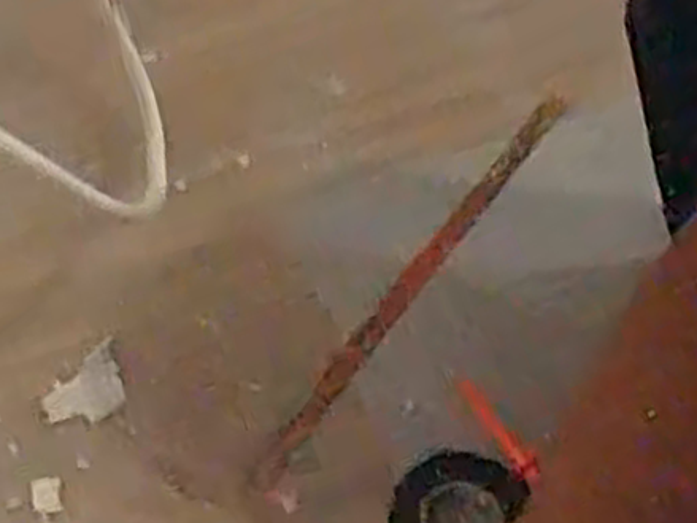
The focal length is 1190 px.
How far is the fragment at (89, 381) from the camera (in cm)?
62.8
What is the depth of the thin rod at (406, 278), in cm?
65.5
